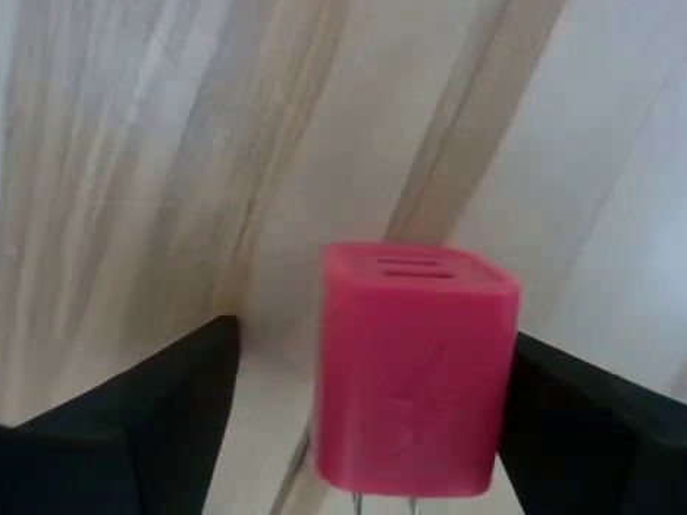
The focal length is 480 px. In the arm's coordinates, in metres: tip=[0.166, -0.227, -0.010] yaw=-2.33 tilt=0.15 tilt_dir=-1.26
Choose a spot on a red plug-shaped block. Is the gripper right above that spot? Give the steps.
Red plug-shaped block: at (416, 371)
Going straight down, the gripper lands at: (354, 338)
Error right in the picture ≈ 0.007 m
Error up in the picture ≈ 0.006 m, ignoring height (the point only appears below the landing spot because of the viewpoint)
Picture right, in the arm's axes = (cos(yaw), sin(yaw)) = (cos(-2.33), sin(-2.33)) = (-0.688, -0.725)
Picture up, in the arm's axes = (-sin(yaw), cos(yaw)) = (0.725, -0.688)
Move = error right × picture right + error up × picture up = 0.007 × (-0.688, -0.725) + 0.006 × (0.725, -0.688) = (0.000, -0.009) m
Target = tip + move = (0.166, -0.227) + (0.000, -0.009) = (0.166, -0.236) m
Distance to move = √(0.000² + (-0.009)²) = 0.009 m
Lined up (within 0.02 m)? 0.009 < 0.02, so yes
